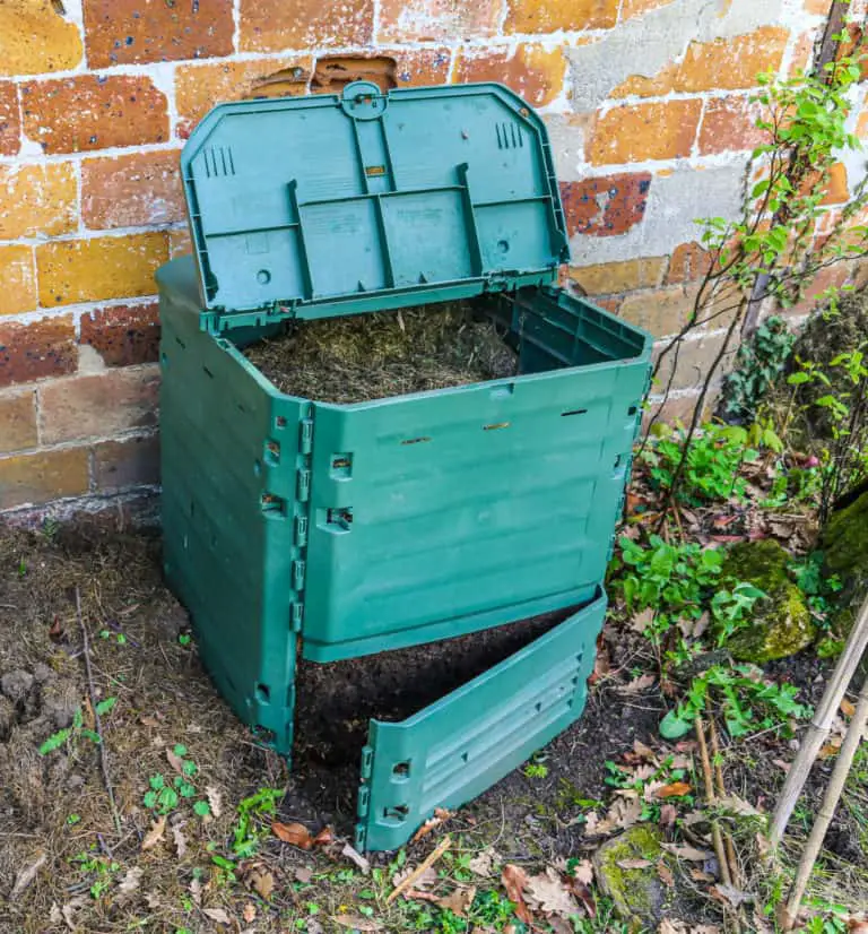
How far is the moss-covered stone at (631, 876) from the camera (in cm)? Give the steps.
Opposite edges: (649, 824), (649, 925)
Real span ≈ 31.3 cm
Apparent span = 925 − 824 = 101 px
Focal length ≈ 1100 px
Distance from the camera = focal length × real span ÷ apparent span = 1100 × 31.3 ÷ 101 = 340.9 cm
